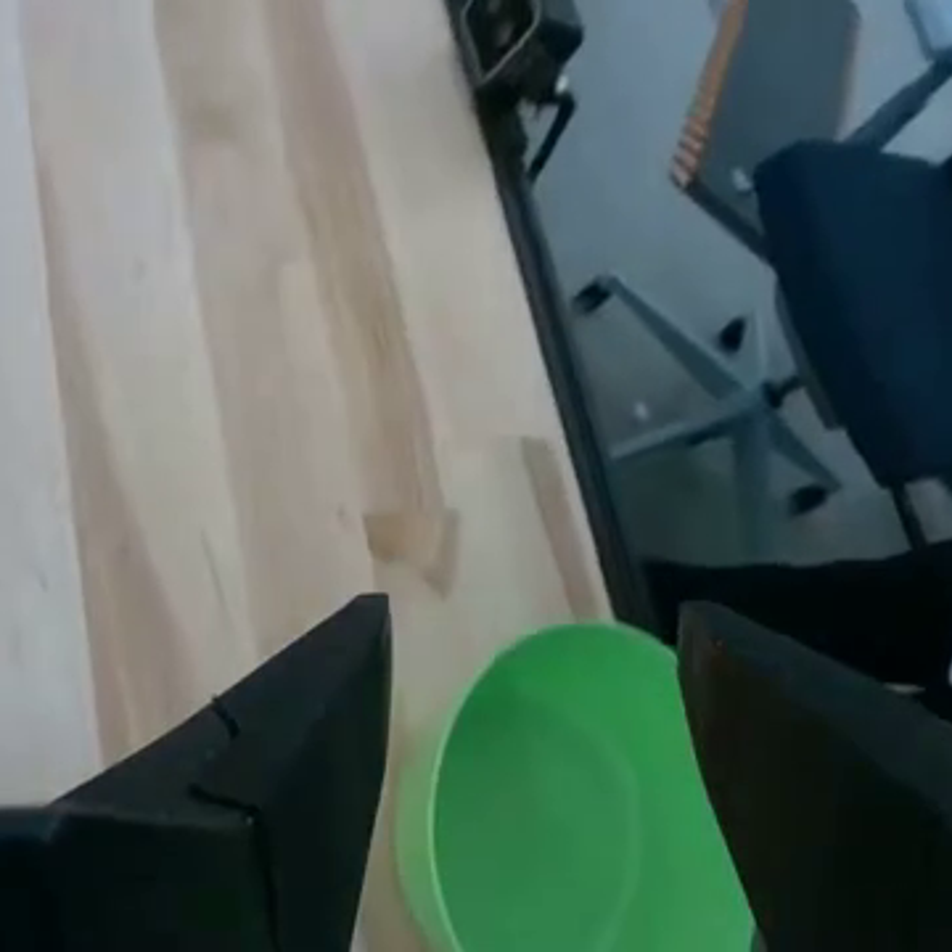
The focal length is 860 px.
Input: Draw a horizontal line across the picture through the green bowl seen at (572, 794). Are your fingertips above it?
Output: Yes.
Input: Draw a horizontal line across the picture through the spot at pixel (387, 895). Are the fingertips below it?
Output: No.
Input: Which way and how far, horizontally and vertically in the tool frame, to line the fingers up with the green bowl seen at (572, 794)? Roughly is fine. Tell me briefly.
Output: You'd move 1 inch right and 6 inches down.
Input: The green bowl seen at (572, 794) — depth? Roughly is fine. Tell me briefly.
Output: It's about 12 inches away.
